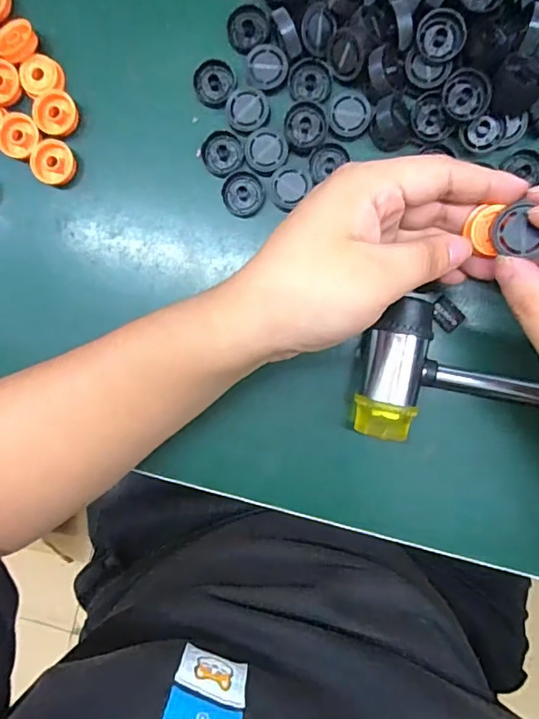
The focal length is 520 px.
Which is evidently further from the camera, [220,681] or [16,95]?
[16,95]

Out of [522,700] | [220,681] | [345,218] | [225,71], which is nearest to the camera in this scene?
[345,218]

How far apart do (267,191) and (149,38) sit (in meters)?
0.117

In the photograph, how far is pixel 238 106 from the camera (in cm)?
30.4

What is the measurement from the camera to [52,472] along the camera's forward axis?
0.263m

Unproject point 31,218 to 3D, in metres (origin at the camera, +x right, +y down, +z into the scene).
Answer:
(-0.149, -0.088, 0.326)

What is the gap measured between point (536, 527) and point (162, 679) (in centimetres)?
22.5

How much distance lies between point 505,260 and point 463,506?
0.520ft

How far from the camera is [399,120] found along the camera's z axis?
11.39 inches

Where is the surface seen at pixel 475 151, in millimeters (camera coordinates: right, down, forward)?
(119, -120, 300)

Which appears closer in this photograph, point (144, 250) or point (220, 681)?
point (220, 681)

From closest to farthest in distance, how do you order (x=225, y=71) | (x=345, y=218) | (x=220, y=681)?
(x=345, y=218) → (x=220, y=681) → (x=225, y=71)

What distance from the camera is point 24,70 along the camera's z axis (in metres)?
0.309

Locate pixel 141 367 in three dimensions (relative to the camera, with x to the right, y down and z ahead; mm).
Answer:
(-60, 4, 242)

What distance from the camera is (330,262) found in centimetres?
21.6

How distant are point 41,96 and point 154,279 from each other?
0.126m

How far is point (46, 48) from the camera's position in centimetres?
31.4

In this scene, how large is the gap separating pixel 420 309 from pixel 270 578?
0.208 m

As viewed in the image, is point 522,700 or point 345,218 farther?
point 522,700

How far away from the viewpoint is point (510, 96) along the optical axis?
11.20 inches

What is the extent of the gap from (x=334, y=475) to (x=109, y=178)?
230 millimetres

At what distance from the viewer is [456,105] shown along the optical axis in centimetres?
28.7

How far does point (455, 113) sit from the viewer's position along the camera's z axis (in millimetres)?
289
